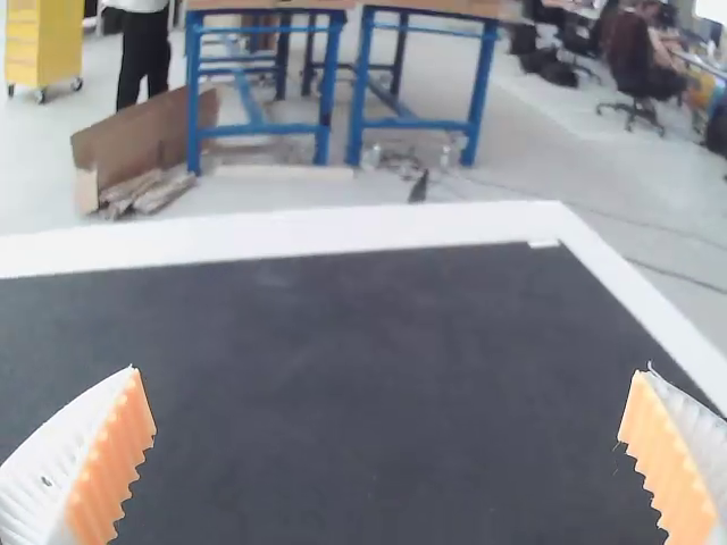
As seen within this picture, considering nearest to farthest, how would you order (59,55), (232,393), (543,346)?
(232,393)
(543,346)
(59,55)

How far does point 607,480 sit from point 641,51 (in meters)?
5.823

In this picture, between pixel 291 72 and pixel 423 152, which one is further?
pixel 291 72

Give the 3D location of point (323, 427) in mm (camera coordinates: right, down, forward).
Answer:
(-72, 151, 641)

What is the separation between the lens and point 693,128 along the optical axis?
5208mm

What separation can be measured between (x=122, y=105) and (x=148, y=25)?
47.1cm

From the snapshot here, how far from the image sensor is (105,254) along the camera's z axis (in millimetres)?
878

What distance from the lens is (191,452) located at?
0.581 meters

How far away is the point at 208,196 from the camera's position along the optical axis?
2648mm

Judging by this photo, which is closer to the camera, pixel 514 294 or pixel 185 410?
pixel 185 410

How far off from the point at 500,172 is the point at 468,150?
0.809 feet

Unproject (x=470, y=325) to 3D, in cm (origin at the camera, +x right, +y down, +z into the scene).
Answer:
(10.5, 5.6, 83.4)

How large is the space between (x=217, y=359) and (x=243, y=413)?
10.0cm

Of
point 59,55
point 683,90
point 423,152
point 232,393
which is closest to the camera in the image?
point 232,393

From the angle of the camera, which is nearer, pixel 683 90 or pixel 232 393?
pixel 232 393

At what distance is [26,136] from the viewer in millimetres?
3194

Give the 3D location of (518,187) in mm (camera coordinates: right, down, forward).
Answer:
(682, -516, 3298)

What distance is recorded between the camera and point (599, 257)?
1.064 metres

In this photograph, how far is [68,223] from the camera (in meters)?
2.371

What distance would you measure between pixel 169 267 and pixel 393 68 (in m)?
3.646

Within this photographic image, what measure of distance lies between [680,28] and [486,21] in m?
3.398

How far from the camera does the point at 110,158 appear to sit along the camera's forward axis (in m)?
2.552

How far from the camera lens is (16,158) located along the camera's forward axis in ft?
9.562
